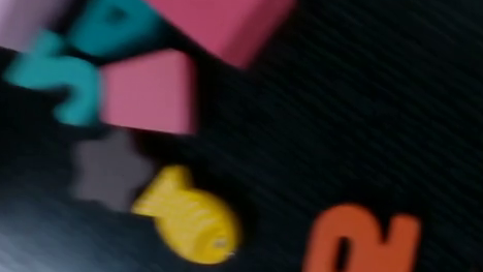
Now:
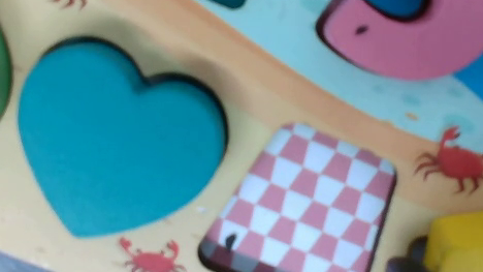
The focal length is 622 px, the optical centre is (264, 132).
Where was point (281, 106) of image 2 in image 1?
out of view
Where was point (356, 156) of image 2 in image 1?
out of view
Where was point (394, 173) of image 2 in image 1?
out of view
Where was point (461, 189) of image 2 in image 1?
out of view
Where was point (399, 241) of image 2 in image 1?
out of view
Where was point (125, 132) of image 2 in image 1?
out of view
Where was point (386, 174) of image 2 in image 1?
out of view
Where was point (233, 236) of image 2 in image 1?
out of view
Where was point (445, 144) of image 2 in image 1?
out of view
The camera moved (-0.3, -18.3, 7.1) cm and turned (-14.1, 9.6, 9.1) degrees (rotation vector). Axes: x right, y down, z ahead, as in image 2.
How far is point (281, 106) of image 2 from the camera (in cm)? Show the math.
Match in image 1: out of view, so can't triangulate
Depth by eye ≈ 10.3 cm
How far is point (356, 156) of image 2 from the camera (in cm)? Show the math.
Match in image 1: out of view, so can't triangulate
Depth by eye ≈ 10.7 cm
